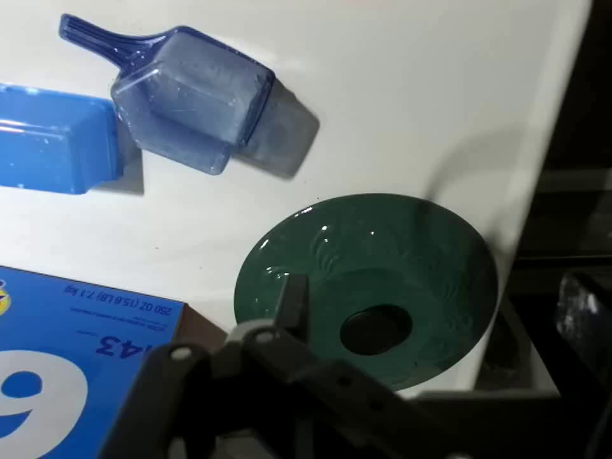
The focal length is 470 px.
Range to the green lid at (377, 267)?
approx. 391 mm
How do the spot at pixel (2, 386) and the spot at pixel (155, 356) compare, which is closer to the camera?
the spot at pixel (155, 356)
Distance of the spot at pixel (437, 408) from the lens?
approx. 88 mm
